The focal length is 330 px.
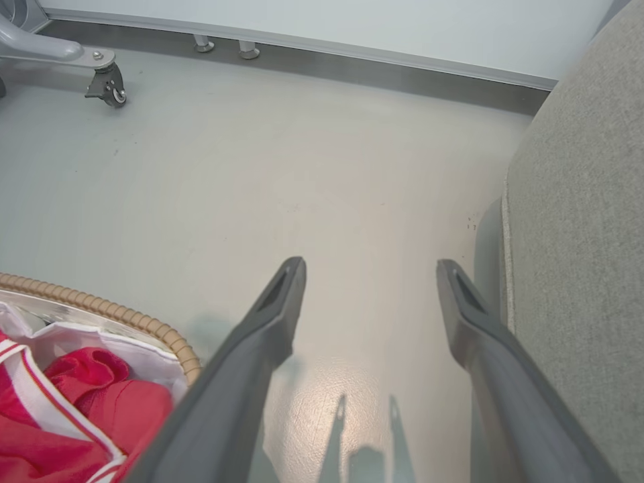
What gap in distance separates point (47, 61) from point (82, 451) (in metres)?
0.667

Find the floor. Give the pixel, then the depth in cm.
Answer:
(264, 167), 54.7 cm

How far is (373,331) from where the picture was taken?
1.264 feet

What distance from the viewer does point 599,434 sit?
0.131m

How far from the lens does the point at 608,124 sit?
0.184m

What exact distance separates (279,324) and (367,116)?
588mm

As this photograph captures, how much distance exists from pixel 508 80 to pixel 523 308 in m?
0.472

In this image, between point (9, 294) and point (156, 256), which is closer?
point (9, 294)

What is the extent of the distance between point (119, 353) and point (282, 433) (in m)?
0.170

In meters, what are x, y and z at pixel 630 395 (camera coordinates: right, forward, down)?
(0.133, 0.121, 0.066)

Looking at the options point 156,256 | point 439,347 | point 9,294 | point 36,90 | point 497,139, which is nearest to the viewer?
point 9,294

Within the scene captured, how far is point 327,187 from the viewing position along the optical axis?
1.700 ft

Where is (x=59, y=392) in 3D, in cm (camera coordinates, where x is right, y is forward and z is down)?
(-19.7, 25.3, 11.3)

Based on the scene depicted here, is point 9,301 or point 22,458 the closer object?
point 22,458

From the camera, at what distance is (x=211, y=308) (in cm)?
41.4

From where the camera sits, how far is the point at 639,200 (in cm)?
14.6

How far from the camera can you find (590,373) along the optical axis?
0.482 ft

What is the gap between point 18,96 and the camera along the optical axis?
684 millimetres
